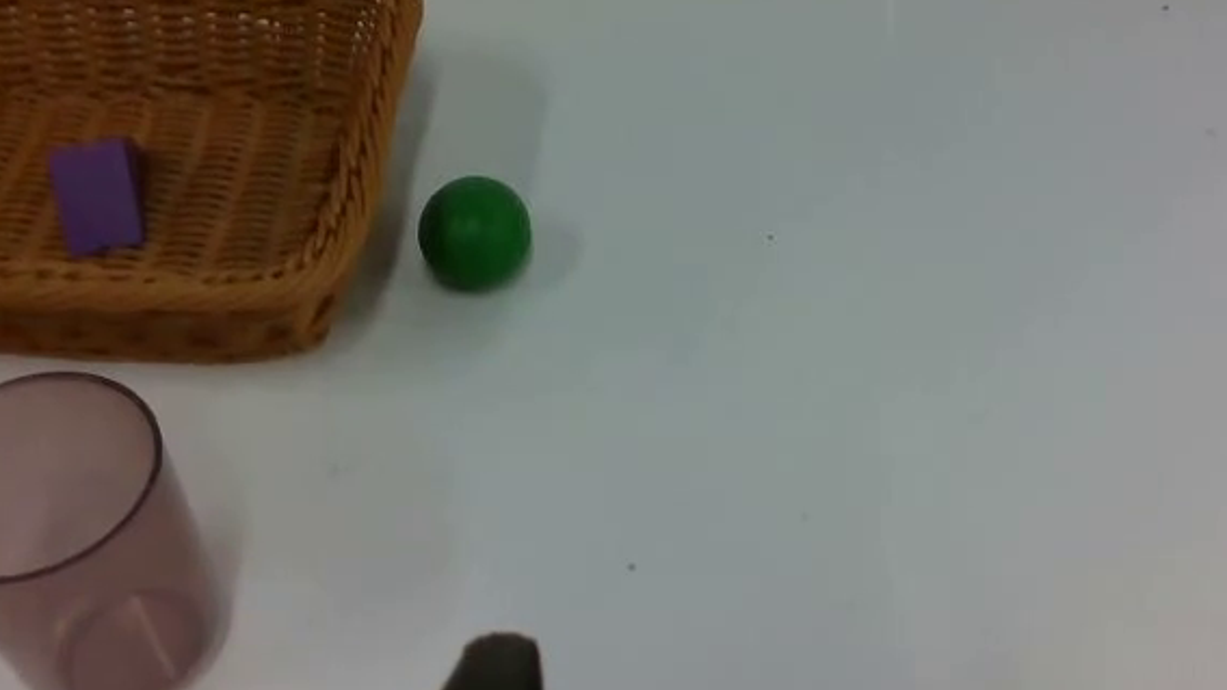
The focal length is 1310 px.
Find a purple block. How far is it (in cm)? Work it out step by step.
Pixel: (98, 193)
Edge pixels: (92, 143), (105, 252)
Apparent span = sqrt((105 - 92)^2 + (252 - 143)^2) = 110 px
Real span: about 4.3 cm
Depth = focal length * real span / apparent span = 1310 * 4.3 / 110 = 51.2 cm
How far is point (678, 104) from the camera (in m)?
0.610
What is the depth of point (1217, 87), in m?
0.616
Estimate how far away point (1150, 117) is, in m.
0.602
